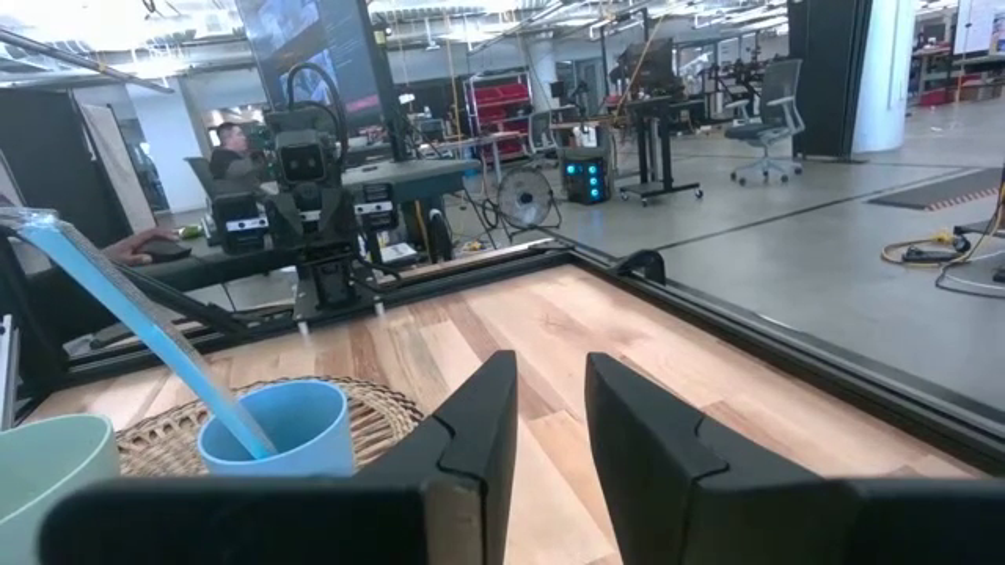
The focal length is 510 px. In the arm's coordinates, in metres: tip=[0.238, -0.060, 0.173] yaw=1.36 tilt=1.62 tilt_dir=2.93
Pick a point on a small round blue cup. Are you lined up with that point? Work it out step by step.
Small round blue cup: pixel (299, 408)
Where the gripper would land if lowered straight down: below the picture
Offset right in the picture ≈ -0.153 m
Offset up in the picture ≈ 0.179 m
Picture right, in the arm's axes = (cos(yaw), sin(yaw)) = (cos(1.36), sin(1.36)) = (0.209, 0.978)
Picture up, in the arm's axes = (-sin(yaw), cos(yaw)) = (-0.978, 0.209)
Move = offset right × picture right + offset up × picture up = -0.153 × (0.209, 0.978) + 0.179 × (-0.978, 0.209) = (-0.207, -0.112) m
New position = tip + move = (0.238, -0.060) + (-0.207, -0.112) = (0.031, -0.172) m
Distance to move = √((-0.207)² + (-0.112)²) = 0.235 m
Lined up (within 0.02 m)? 0.235 ≥ 0.02, so no
